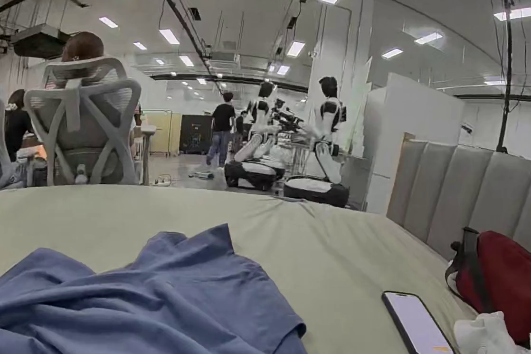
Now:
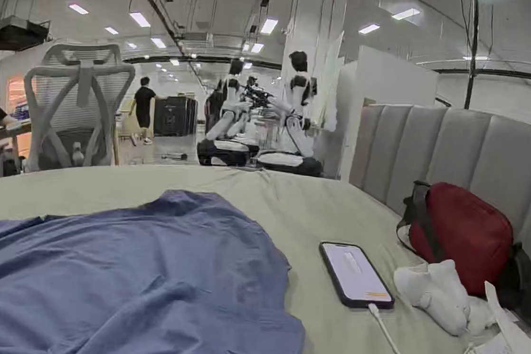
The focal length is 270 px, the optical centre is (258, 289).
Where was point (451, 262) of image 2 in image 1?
[500, 313]
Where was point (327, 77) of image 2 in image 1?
[354, 103]
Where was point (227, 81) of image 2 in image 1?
[257, 103]
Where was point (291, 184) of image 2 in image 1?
[336, 221]
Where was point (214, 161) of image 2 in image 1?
[242, 183]
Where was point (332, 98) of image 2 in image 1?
[359, 124]
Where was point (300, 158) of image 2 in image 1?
[328, 184]
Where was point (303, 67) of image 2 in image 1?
[333, 92]
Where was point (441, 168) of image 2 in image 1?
[485, 211]
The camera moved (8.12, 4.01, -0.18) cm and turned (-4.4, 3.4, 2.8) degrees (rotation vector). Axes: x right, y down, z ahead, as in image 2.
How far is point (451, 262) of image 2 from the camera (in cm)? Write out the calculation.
Match in image 1: (500, 313)
Lens distortion: too large to triangulate
Depth ≈ 36.8 cm
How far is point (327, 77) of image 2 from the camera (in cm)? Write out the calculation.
Match in image 1: (354, 103)
Lens distortion: too large to triangulate
Depth ≈ 278.0 cm
